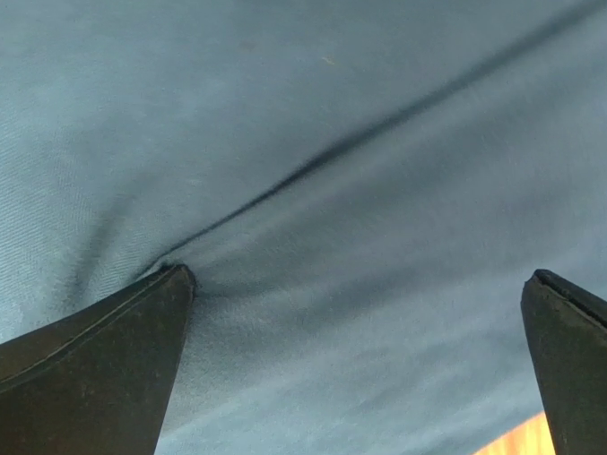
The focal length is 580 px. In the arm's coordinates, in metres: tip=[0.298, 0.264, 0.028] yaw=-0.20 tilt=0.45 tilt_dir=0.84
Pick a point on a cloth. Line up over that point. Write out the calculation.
Cloth: at (372, 101)
Going straight down, the gripper lands at: (342, 256)
Error right in the image: about 0.009 m
Error up in the image: about 0.044 m
Image right, in the arm's axes = (cos(yaw), sin(yaw)) = (cos(-0.20), sin(-0.20)) = (0.980, -0.199)
Image up, in the arm's axes = (-sin(yaw), cos(yaw)) = (0.199, 0.980)
Move = error right * image right + error up * image up = 0.009 * (0.980, -0.199) + 0.044 * (0.199, 0.980) = (0.018, 0.041) m
Target = tip + move = (0.298, 0.264) + (0.018, 0.041) = (0.316, 0.305) m
Length of the move = sqrt(0.018^2 + 0.041^2) = 0.045 m
Already lined up (within 0.02 m)? 0.045 >= 0.02, so no
